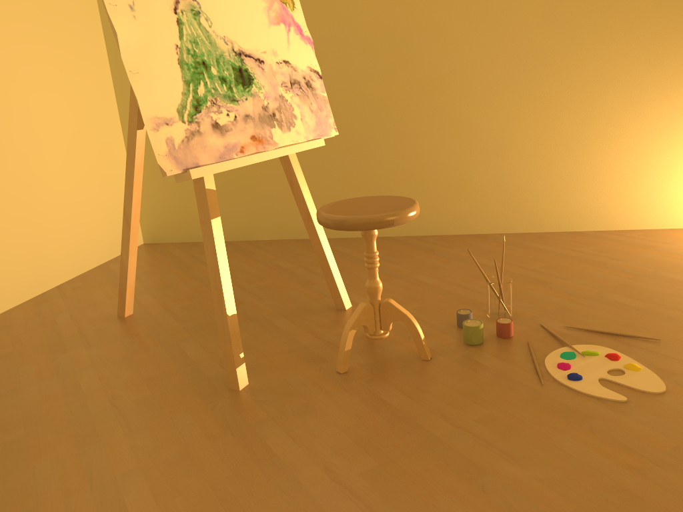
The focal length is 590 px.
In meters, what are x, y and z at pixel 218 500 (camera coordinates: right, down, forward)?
(-0.30, 0.60, 1.45)

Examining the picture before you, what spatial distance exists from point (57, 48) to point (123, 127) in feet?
2.22

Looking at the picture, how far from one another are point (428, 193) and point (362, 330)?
58.5 inches

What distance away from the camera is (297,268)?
10.7ft

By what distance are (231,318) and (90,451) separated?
0.57 m

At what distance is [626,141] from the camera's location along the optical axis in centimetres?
325

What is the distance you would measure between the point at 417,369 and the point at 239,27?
1.37 meters

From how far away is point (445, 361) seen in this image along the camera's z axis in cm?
204

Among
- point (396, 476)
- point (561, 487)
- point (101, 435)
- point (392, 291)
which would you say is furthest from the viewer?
point (392, 291)

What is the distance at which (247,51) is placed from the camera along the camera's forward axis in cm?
215

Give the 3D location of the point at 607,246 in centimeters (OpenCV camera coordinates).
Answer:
(141, -5, 312)

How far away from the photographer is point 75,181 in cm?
354

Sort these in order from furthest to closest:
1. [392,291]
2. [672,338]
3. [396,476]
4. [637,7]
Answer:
[637,7] > [392,291] > [672,338] > [396,476]

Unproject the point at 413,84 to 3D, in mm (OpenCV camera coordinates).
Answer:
(421, -998, 3437)

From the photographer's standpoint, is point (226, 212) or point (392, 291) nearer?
point (392, 291)

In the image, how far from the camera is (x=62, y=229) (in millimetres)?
3422

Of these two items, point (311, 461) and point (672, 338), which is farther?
point (672, 338)

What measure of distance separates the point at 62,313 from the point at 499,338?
2.08 meters

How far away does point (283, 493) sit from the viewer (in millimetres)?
1447

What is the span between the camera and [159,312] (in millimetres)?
2786

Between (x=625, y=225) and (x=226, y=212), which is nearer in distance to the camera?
(x=625, y=225)

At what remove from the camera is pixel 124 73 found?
3.86 metres

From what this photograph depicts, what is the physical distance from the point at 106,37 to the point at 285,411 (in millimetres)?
3057
